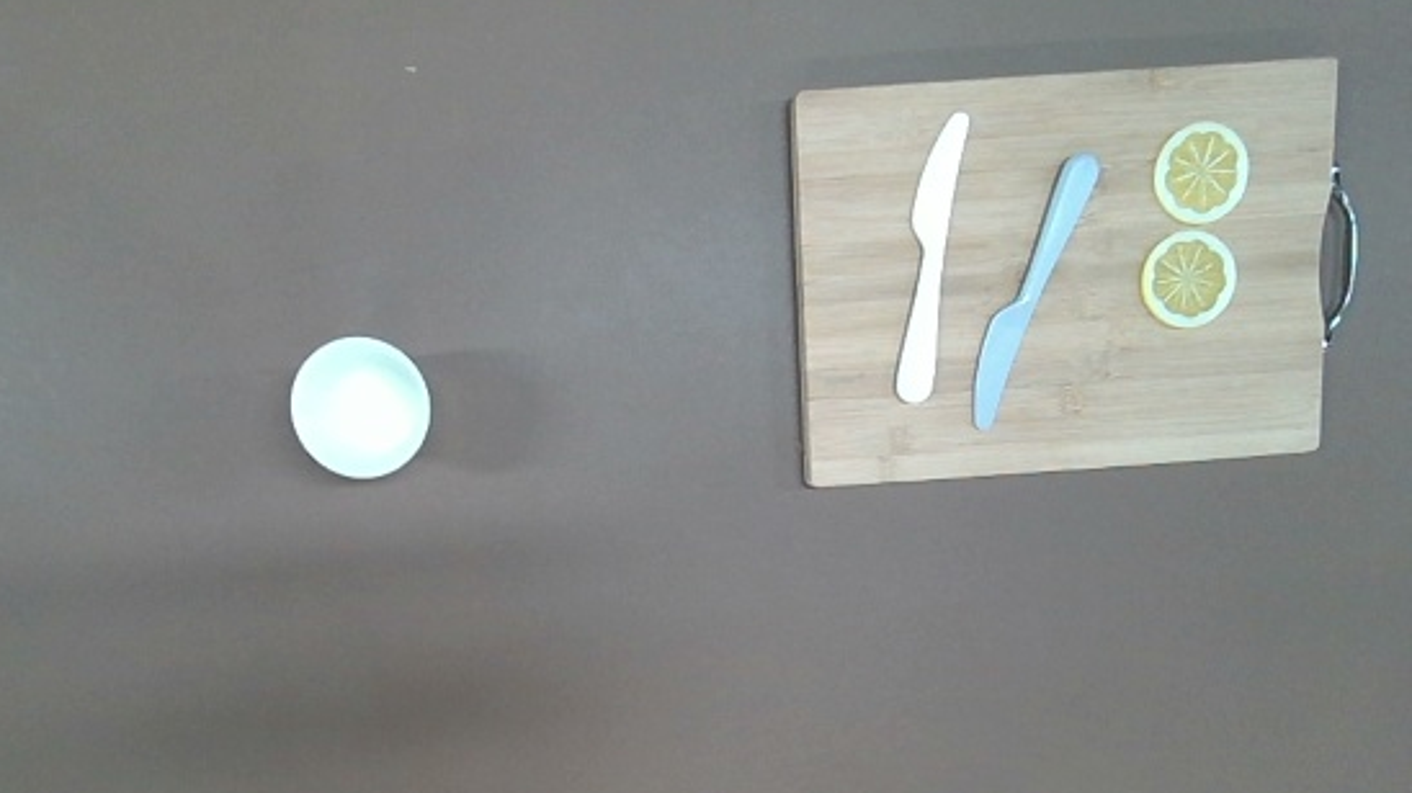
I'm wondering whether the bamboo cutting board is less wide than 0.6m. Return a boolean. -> true
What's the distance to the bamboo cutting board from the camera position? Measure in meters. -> 0.626m
